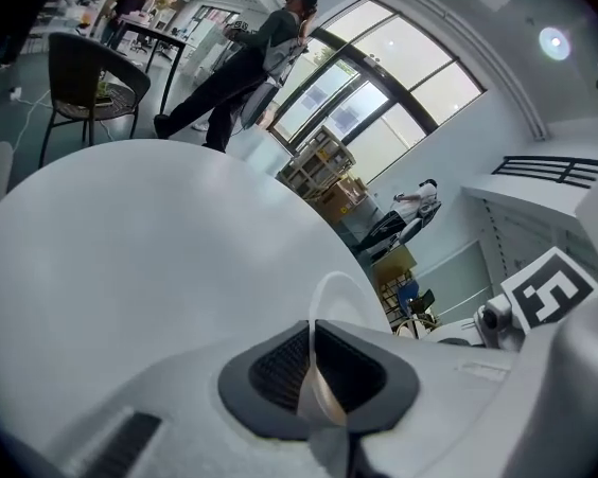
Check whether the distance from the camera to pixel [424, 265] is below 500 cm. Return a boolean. True
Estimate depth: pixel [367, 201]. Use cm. 271.1
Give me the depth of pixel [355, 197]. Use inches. 102.6
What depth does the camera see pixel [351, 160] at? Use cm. 196.1
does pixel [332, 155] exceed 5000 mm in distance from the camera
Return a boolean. False
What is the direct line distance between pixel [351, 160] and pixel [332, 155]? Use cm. 29.8
